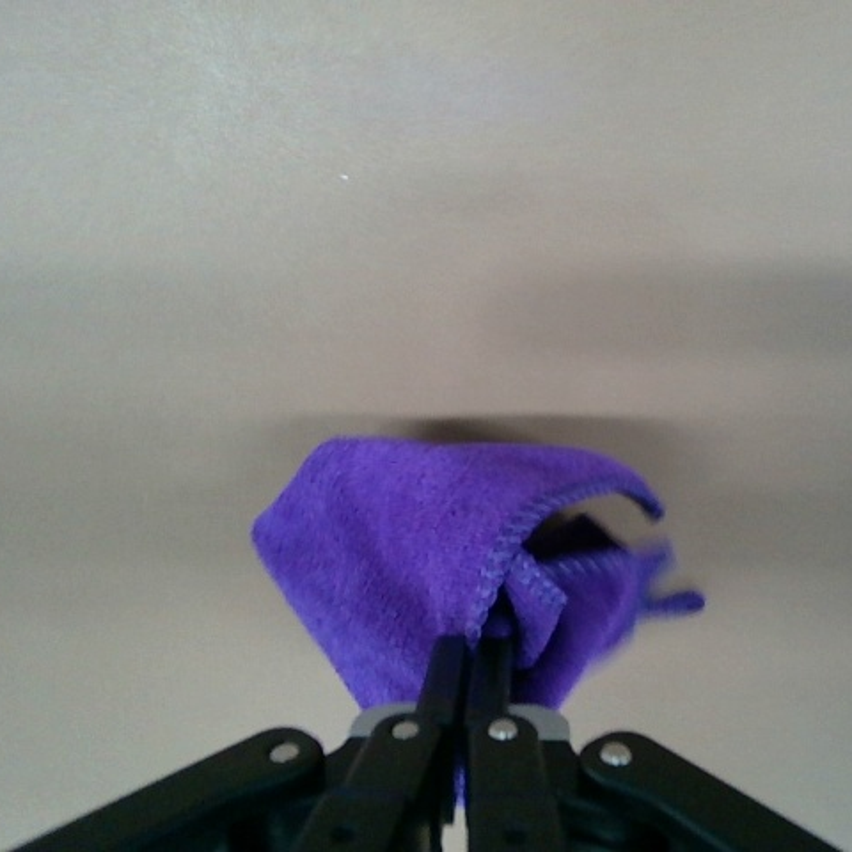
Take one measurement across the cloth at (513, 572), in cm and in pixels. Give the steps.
True size ≈ 14.0 cm
Opposite edges: (270, 572), (659, 572)
Apparent size = 659 − 270 = 389 px
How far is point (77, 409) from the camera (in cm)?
26.5
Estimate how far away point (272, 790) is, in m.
0.102
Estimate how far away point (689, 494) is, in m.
0.270
